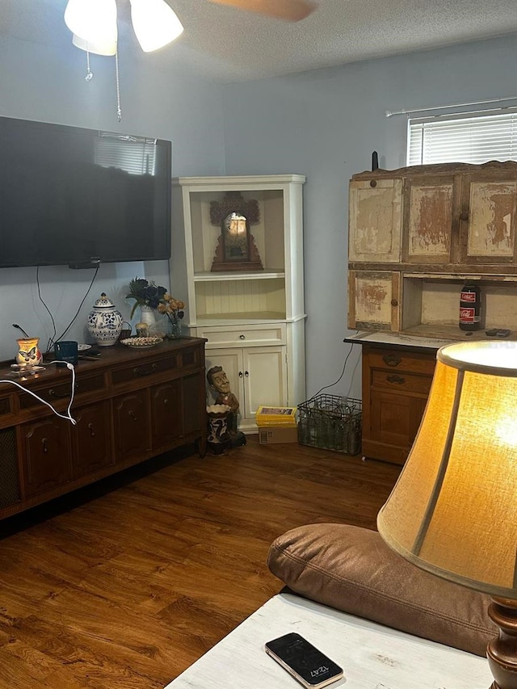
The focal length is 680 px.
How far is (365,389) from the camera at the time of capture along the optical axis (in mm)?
3982

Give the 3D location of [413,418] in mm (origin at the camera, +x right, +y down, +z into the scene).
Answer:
(877, 417, 3836)

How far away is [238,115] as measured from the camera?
4863 millimetres

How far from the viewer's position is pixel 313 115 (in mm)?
4539

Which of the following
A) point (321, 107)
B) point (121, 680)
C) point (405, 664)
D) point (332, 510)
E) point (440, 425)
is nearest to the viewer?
point (440, 425)

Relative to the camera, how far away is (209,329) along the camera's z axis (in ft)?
14.7

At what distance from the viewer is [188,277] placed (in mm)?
4473

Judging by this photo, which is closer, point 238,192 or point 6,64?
point 6,64

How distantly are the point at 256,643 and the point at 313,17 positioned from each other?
9.73 feet

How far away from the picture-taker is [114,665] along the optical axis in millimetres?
2252

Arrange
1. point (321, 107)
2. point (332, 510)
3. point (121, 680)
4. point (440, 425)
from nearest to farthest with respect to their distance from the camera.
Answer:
point (440, 425), point (121, 680), point (332, 510), point (321, 107)

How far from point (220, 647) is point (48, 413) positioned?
2.12 meters

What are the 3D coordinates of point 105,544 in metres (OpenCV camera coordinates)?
(-0.70, 0.92, 3.11)

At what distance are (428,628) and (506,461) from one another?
70cm

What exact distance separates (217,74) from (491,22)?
182 centimetres

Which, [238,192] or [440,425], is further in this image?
[238,192]

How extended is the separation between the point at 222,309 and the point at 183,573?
240 cm

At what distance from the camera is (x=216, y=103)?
4.87 m

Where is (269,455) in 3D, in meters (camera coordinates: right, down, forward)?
(0.07, 0.70, 4.23)

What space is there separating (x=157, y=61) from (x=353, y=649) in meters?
3.75

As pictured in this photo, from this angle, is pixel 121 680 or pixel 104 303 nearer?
pixel 121 680

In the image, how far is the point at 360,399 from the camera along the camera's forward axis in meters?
4.64

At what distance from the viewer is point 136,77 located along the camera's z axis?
4223mm
